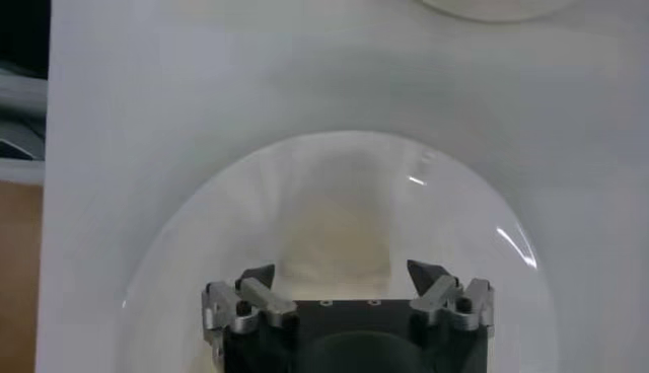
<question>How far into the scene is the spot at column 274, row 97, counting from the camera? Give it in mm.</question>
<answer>252</answer>
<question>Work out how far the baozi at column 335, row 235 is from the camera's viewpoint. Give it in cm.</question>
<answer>25</answer>
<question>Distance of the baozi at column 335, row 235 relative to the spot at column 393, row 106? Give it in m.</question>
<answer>0.11</answer>
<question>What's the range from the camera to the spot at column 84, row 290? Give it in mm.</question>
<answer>230</answer>
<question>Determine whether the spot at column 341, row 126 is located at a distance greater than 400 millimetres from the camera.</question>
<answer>no</answer>
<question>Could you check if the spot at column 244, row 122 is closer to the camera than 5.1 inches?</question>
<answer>no</answer>
